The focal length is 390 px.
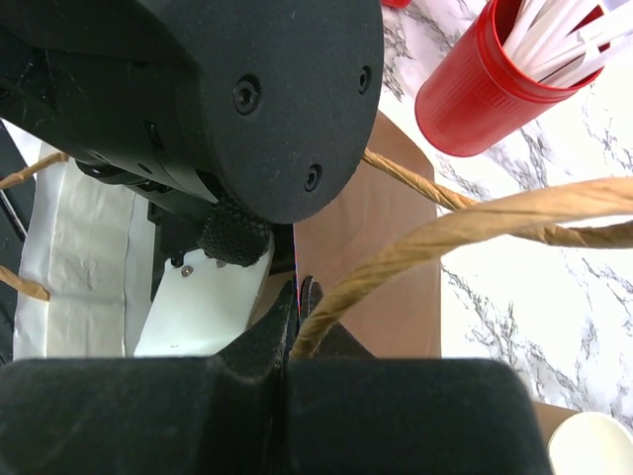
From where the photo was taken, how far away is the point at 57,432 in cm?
3.0

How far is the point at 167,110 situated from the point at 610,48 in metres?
0.368

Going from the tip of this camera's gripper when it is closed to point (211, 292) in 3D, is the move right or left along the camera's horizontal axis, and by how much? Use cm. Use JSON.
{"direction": "left", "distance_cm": 4.2}

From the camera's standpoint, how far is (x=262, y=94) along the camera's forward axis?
6.7cm

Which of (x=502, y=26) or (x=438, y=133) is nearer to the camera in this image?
(x=502, y=26)

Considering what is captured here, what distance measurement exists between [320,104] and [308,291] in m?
0.067

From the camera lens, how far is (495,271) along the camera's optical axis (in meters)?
0.433

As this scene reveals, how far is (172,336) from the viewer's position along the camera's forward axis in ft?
0.563

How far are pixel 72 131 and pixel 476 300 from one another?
416mm

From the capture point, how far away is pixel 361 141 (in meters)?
0.105

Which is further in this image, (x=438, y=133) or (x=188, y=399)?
(x=438, y=133)

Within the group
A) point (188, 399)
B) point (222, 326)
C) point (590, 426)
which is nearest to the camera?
point (188, 399)

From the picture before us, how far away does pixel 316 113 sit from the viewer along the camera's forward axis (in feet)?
0.275

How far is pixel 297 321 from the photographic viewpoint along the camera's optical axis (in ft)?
0.357

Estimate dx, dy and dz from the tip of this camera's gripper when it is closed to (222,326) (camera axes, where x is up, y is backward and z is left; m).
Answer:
(-0.017, -0.015, 0.035)

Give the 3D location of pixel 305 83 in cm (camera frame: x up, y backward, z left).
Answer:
(3.0, -7.5, 0.3)

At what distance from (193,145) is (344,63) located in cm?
4.1

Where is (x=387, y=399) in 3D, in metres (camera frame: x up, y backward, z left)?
(-0.013, -0.031, -0.006)

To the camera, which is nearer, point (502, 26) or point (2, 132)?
point (502, 26)

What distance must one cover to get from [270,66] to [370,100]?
0.137 feet

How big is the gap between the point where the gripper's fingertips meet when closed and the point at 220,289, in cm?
4.3

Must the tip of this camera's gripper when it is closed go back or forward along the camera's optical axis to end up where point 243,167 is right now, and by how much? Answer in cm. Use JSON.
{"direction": "back", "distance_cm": 7.9}

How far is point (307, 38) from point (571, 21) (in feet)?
1.098

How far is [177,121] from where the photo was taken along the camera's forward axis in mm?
65

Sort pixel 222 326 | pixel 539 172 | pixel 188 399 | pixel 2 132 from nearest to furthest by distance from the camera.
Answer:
pixel 188 399, pixel 222 326, pixel 2 132, pixel 539 172

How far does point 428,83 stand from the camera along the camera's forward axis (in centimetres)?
41.7

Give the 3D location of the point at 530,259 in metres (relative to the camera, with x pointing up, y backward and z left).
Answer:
(-0.023, -0.442, -0.242)
